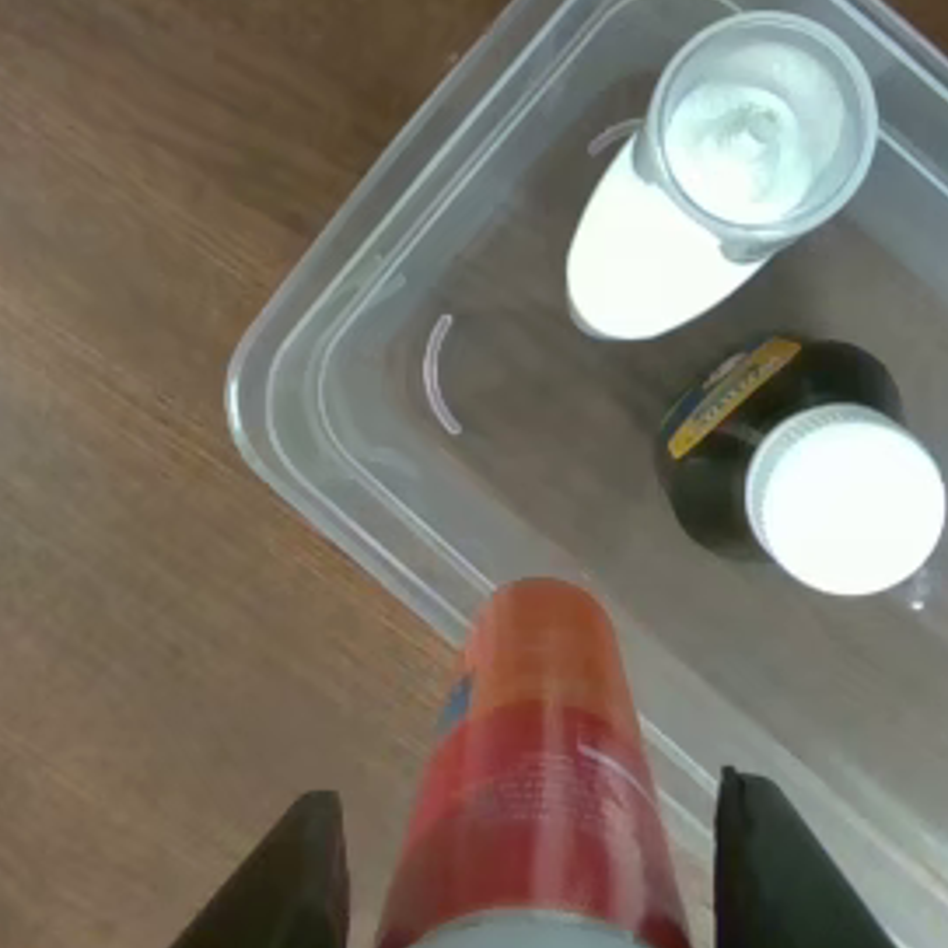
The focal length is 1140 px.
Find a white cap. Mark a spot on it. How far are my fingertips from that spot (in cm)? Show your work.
Where the fingertips would meet: pixel (480, 853), depth ≈ 9.5 cm
White cap: pixel (848, 480), depth ≈ 18.3 cm
Forward = object depth - fingertip depth = 18.3 - 9.5 = 8.8 cm
Right of the fingertips ≈ 5.9 cm
Down from the fingertips ≈ -2.8 cm
Distance = sqrt(forward^2 + right^2 + down^2) = sqrt(8.8^2 + 5.9^2 + (-2.8)^2) = 11.0 cm
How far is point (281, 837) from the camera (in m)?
0.084
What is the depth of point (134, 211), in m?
0.303
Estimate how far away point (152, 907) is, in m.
0.326
